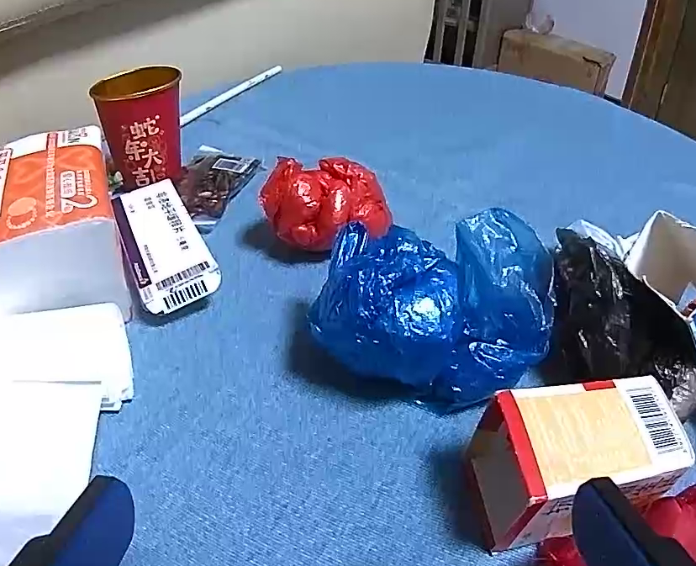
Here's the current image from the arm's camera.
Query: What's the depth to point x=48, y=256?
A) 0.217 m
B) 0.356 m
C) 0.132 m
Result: A) 0.217 m
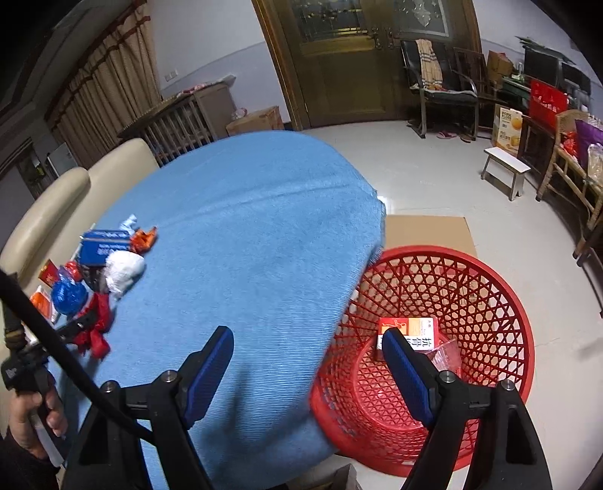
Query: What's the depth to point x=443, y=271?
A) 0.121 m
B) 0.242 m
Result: B) 0.242 m
